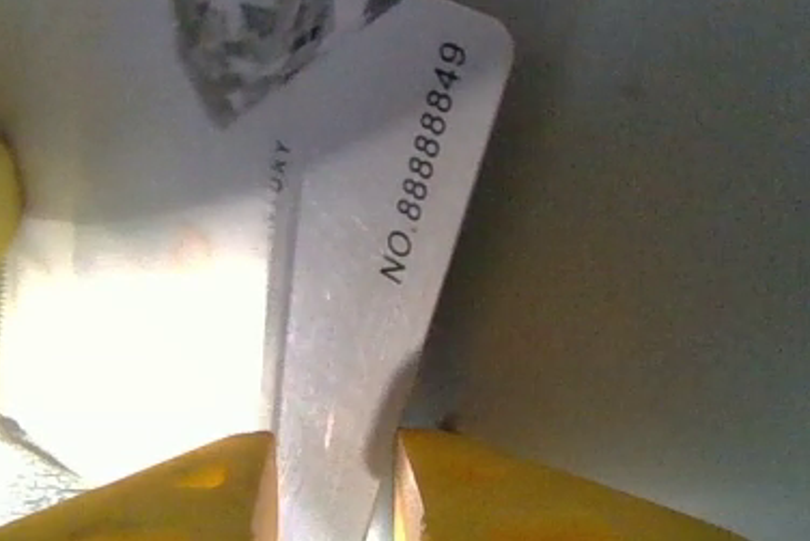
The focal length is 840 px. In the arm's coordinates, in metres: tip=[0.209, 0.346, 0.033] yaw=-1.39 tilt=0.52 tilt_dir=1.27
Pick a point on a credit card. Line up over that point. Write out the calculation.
Credit card: pixel (384, 218)
Going straight down, the gripper lands at: (370, 431)
Gap right in the image ≈ 0.003 m
Gap up in the image ≈ 0.028 m
Image right, in the arm's axes = (cos(yaw), sin(yaw)) = (cos(-1.39), sin(-1.39)) = (0.180, -0.984)
Image up, in the arm's axes = (-sin(yaw), cos(yaw)) = (0.984, 0.180)
Move = gap right * image right + gap up * image up = 0.003 * (0.180, -0.984) + 0.028 * (0.984, 0.180) = (0.028, 0.002) m
New position = tip + move = (0.209, 0.346) + (0.028, 0.002) = (0.237, 0.348) m
Length of the move = sqrt(0.028^2 + 0.002^2) = 0.028 m
Lined up to begin with (within 0.02 m)? 0.028 >= 0.02, so no
